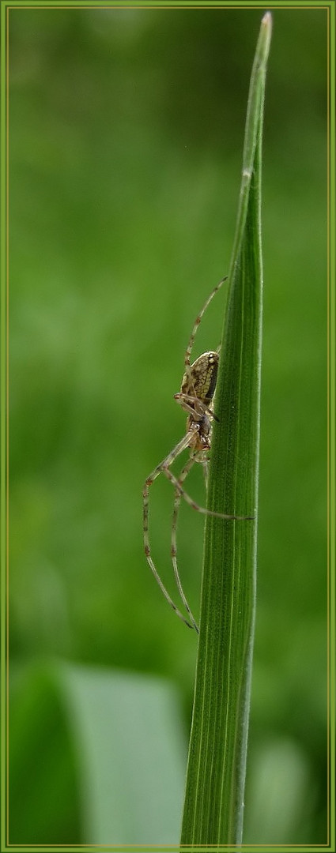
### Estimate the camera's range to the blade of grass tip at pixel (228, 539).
11.3cm

